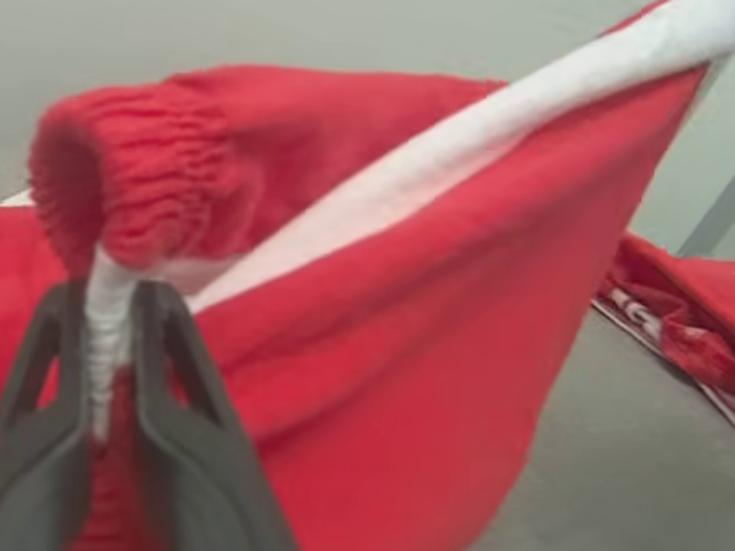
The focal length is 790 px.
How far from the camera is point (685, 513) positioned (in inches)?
13.95

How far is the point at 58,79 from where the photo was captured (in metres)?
0.67

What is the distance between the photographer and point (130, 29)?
0.69 meters

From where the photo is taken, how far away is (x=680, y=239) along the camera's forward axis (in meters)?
1.22

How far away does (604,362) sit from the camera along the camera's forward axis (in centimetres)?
44.1

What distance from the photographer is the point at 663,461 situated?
1.250 feet

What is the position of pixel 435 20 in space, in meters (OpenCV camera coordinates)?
(0.070, -0.274, 0.892)

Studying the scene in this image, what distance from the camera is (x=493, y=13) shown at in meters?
0.93

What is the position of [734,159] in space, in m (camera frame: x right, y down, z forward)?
(0.446, -0.150, 1.156)

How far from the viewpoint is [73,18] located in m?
0.65

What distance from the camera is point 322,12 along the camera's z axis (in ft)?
2.62

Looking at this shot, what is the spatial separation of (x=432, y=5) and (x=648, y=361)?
53.1 centimetres

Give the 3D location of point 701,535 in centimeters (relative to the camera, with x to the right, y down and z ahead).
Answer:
(12.1, 9.7, 34.7)
